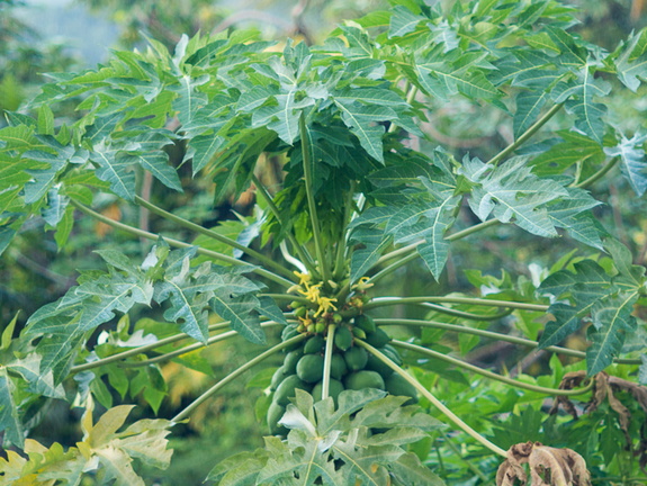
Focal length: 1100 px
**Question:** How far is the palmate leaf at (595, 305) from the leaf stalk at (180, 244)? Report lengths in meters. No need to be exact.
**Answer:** I'd say 1.0 m.

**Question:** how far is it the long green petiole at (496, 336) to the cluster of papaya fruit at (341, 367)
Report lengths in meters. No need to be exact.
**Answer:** Somewhere around 0.4 m.

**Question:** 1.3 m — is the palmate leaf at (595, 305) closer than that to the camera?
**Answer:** no

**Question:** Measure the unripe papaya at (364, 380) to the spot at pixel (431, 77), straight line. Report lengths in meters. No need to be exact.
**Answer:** Close to 0.7 m.

